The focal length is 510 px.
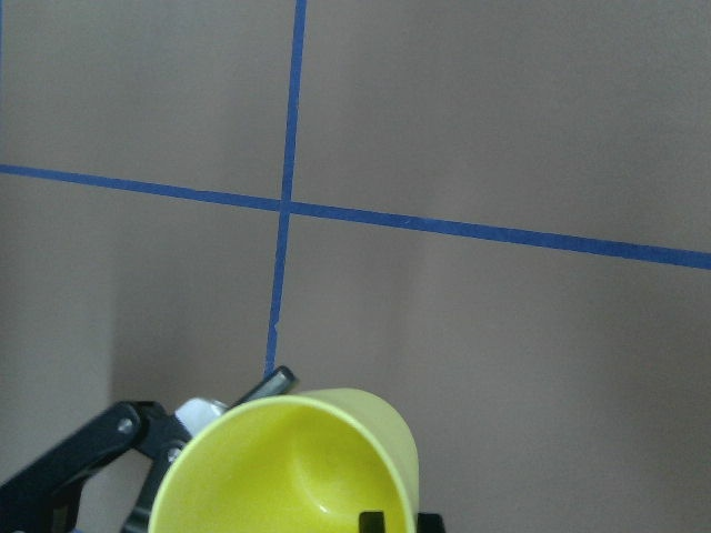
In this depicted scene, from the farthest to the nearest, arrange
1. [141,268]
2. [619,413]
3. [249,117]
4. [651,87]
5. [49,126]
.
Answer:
1. [49,126]
2. [141,268]
3. [249,117]
4. [619,413]
5. [651,87]

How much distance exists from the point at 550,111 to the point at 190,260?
0.331 m

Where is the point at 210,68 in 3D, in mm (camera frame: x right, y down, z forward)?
(-128, -174, 453)

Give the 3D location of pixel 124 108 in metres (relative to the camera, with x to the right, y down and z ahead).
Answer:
(-0.225, -0.153, 0.499)

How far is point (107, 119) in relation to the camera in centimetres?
51.0

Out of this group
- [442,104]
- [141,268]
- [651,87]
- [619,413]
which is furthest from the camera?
[141,268]

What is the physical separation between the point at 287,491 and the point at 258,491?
1.6cm

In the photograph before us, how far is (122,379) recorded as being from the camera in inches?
20.87

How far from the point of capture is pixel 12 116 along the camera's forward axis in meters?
0.571

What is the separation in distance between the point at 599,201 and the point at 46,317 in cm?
57.1

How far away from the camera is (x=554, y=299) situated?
34.7 centimetres

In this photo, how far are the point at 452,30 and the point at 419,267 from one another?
0.559 feet

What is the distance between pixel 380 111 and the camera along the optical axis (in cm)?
38.9

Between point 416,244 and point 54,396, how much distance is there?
46.3 centimetres

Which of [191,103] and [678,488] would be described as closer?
[678,488]

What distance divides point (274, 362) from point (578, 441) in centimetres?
24.5

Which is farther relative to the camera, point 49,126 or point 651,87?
point 49,126

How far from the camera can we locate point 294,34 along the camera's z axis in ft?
1.360

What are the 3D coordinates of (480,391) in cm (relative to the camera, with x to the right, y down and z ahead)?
(9.1, 9.2, 37.3)

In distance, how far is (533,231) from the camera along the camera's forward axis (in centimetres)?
34.9

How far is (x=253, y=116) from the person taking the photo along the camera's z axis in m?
0.437

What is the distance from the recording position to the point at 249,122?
43.9cm

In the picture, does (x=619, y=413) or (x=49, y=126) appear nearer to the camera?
(x=619, y=413)
